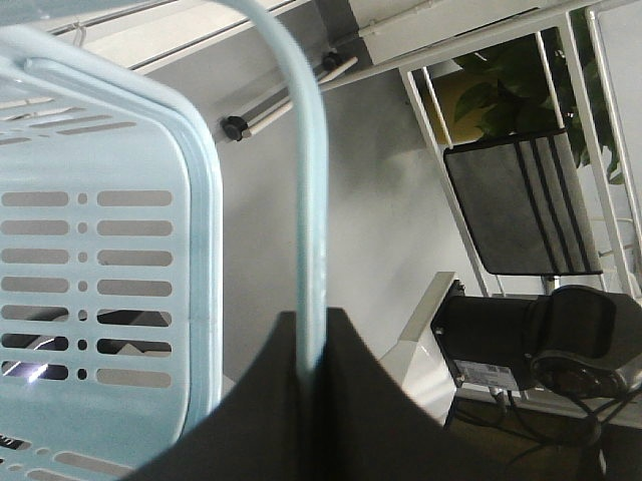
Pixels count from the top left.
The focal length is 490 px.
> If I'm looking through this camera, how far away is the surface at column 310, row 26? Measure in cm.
about 160.4 cm
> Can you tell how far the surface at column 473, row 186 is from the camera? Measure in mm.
about 1305 mm
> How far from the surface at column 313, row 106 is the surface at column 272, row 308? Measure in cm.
about 129.4 cm
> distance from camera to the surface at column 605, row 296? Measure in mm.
about 480 mm
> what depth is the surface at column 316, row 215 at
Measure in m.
about 0.098 m
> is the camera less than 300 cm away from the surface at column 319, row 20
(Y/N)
Y
